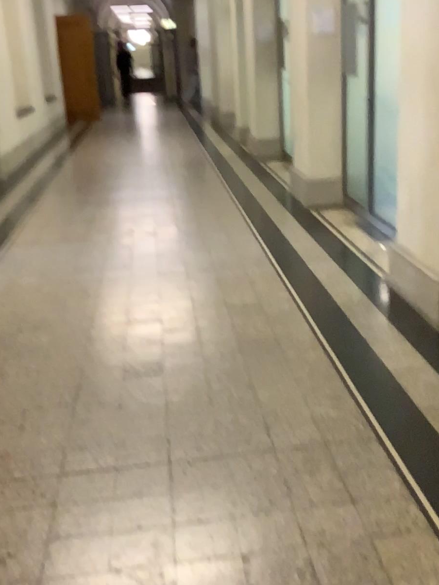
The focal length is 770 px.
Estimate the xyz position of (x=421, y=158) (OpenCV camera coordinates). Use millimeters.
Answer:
(1082, -715, 4095)

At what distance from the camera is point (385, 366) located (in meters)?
3.62

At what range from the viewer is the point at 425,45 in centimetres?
389

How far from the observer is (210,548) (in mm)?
2367

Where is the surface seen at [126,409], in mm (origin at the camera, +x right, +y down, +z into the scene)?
(-400, 509, 3342)

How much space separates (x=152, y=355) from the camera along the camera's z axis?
3.93 m

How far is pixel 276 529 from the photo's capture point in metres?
2.43

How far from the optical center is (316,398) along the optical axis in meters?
3.34

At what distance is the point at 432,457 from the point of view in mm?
2787

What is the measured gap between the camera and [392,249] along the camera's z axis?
4872 millimetres

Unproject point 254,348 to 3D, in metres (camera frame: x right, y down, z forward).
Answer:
(0.18, 0.29, 3.94)

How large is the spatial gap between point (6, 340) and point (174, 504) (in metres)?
2.00

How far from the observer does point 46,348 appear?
4123mm

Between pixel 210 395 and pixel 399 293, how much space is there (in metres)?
1.69
